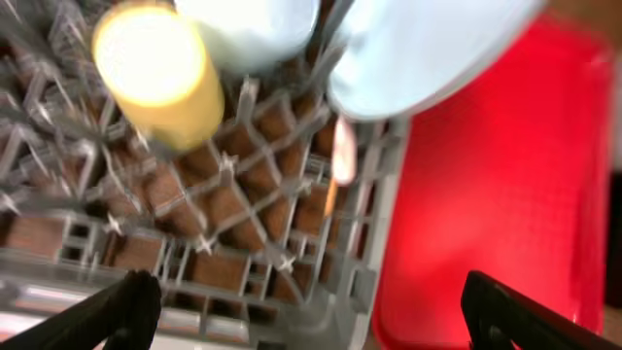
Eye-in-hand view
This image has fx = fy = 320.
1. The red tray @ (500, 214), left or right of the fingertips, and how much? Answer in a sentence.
The arm's lateral step to align the jaws with the red tray @ (500, 214) is 0.217 m right.
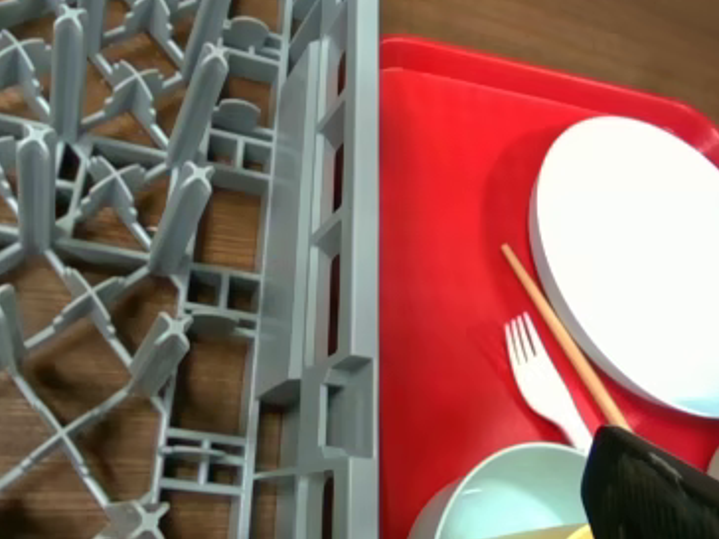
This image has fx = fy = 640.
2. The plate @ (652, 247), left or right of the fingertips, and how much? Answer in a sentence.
The arm's lateral step to align the jaws with the plate @ (652, 247) is 0.228 m right.
